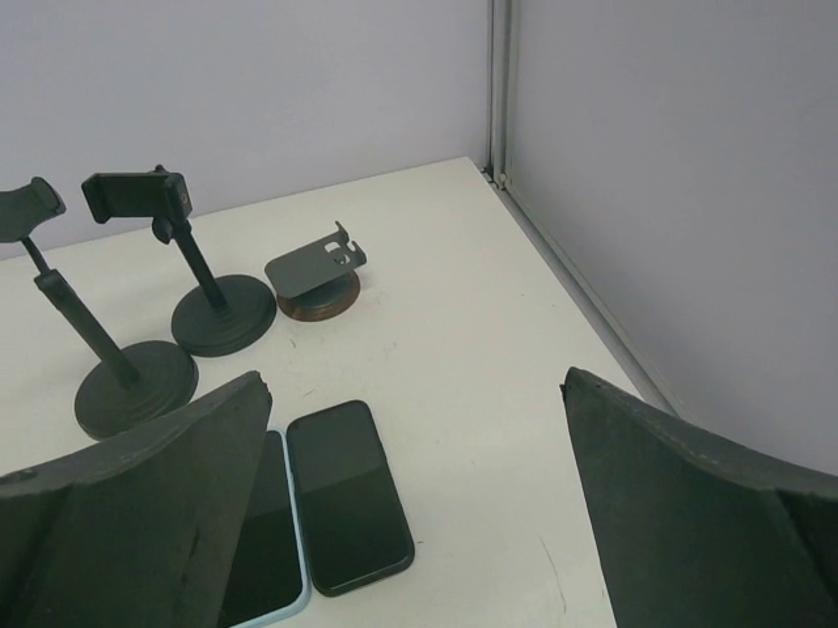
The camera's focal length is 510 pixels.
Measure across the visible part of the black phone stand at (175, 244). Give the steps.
Real size ≈ 19.5 cm
Endpoints: (128, 172), (244, 347)
Apparent size = √((244 − 128)² + (347 − 172)²) = 210 px
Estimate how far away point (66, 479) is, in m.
0.07
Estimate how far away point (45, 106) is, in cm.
56.8
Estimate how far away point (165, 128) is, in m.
0.62
